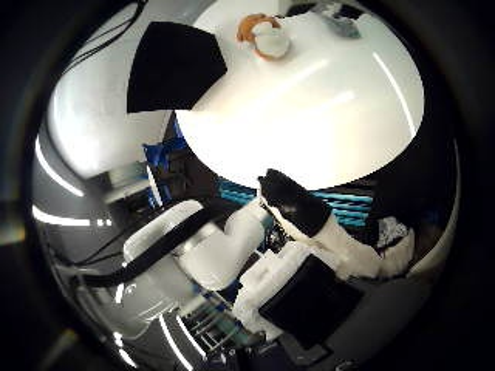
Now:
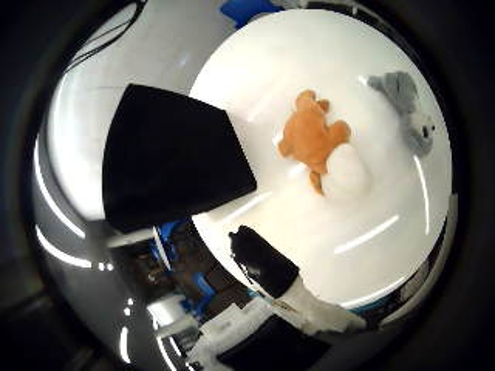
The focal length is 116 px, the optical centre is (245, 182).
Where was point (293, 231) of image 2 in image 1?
[248, 91]
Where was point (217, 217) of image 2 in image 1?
[198, 108]
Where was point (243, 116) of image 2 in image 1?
[225, 35]
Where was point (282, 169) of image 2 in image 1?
[242, 55]
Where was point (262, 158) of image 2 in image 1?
[232, 53]
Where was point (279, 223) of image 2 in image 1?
[239, 89]
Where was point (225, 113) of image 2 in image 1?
[213, 36]
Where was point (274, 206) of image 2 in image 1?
[236, 78]
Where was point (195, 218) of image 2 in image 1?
[182, 122]
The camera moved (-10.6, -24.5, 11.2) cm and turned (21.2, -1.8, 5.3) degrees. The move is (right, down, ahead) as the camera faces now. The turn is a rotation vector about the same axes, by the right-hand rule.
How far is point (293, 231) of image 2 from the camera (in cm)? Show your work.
Same point in image 1: (248, 91)
Lens distortion: too large to triangulate
Estimated depth ≈ 23.4 cm
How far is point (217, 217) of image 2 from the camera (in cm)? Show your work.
Same point in image 1: (198, 108)
Lens distortion: too large to triangulate
Estimated depth ≈ 39.8 cm
